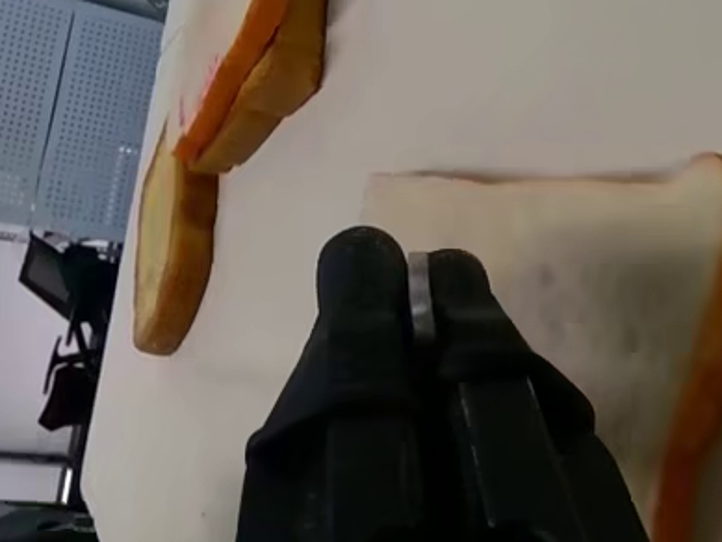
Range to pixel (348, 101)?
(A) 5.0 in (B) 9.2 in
(B) 9.2 in
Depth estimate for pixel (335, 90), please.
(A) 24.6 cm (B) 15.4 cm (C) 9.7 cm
(A) 24.6 cm
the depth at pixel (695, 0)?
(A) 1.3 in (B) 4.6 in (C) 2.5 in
(B) 4.6 in
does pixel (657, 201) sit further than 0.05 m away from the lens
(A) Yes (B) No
(A) Yes
